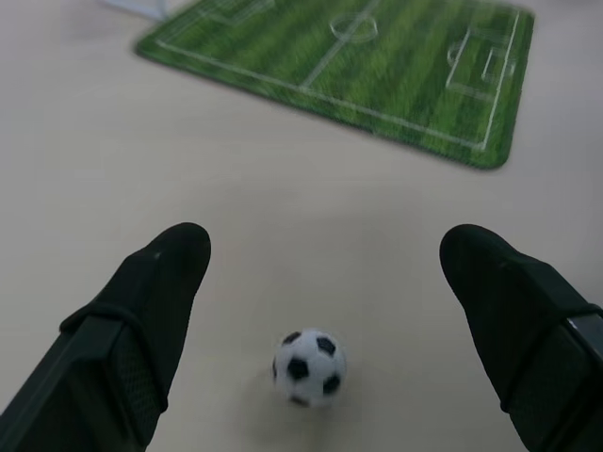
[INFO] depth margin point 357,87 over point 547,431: 14.1 cm
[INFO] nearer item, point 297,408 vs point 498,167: point 297,408
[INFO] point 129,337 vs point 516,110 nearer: point 129,337
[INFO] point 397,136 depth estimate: 18.3 cm
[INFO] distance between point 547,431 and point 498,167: 13.3 cm
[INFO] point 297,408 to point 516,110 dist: 18.0 cm
